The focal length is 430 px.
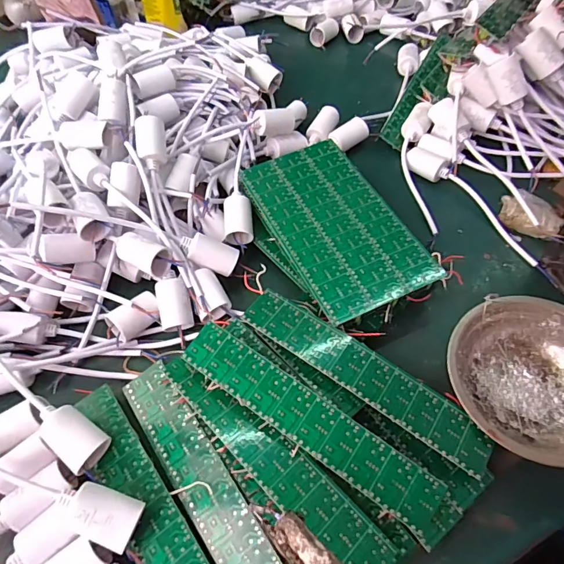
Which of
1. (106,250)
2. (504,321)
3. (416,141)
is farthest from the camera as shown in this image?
(416,141)

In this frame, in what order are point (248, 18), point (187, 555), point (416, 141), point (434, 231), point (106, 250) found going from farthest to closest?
1. point (248, 18)
2. point (416, 141)
3. point (434, 231)
4. point (106, 250)
5. point (187, 555)

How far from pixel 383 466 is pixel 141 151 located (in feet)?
1.14

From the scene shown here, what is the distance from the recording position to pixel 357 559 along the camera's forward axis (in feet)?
0.87

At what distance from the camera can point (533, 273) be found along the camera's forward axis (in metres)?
0.42

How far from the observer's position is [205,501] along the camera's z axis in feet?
0.99

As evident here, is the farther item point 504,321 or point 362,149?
point 362,149

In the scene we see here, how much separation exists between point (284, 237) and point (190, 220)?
0.345 ft

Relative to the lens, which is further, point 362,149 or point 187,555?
point 362,149

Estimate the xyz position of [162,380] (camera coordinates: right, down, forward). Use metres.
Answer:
(-0.098, 0.081, 0.350)

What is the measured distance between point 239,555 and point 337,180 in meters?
0.33

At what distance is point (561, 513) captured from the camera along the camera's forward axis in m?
0.29

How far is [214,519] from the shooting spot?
0.30 metres

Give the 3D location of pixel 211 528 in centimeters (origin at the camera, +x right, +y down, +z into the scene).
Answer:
(-4.9, 17.0, 29.4)

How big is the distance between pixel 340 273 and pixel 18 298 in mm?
288

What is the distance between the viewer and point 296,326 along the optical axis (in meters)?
0.34

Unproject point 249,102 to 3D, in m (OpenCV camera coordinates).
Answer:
(-0.040, -0.221, 0.525)

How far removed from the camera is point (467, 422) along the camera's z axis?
0.31 meters

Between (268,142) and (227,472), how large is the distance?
362 mm

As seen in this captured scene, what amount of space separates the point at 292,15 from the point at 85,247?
1.798 ft

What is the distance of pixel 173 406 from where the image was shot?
13.29 inches

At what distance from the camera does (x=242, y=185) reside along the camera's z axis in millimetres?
439

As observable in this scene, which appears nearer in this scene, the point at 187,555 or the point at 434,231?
the point at 187,555
